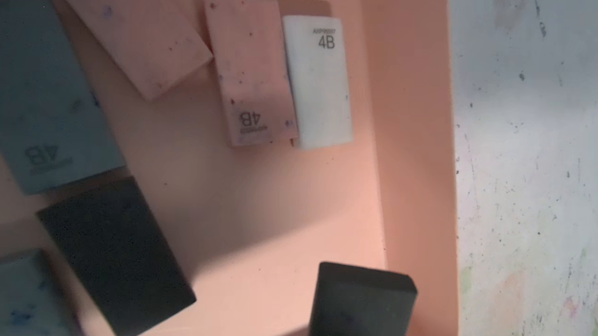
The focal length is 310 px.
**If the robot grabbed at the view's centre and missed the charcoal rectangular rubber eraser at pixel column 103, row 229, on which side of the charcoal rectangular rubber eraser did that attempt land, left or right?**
right

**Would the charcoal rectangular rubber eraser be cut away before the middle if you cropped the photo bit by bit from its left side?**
yes

